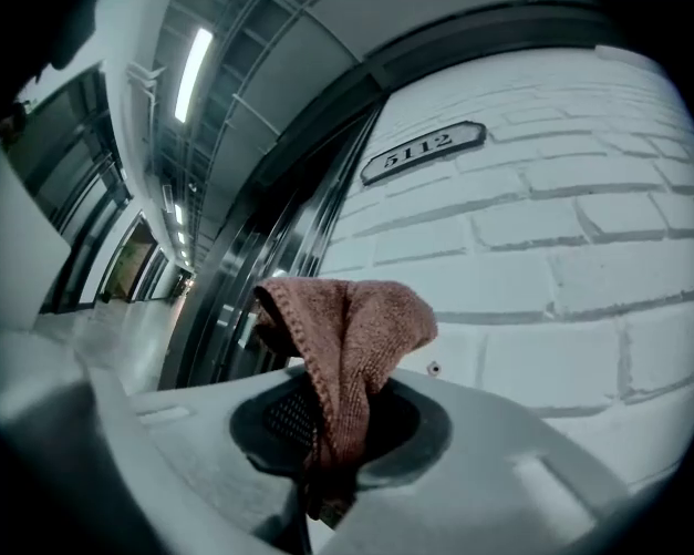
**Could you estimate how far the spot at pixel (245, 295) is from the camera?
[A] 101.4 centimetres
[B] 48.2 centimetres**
A

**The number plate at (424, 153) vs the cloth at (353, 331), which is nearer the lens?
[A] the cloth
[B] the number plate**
A

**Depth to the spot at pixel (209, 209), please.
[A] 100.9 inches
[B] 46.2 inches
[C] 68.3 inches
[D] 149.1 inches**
A

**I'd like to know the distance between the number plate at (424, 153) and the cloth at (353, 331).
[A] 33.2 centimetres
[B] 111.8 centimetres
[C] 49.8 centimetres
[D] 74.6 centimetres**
A

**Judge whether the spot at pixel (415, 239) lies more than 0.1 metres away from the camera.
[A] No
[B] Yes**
B

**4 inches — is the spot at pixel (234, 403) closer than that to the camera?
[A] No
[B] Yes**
B

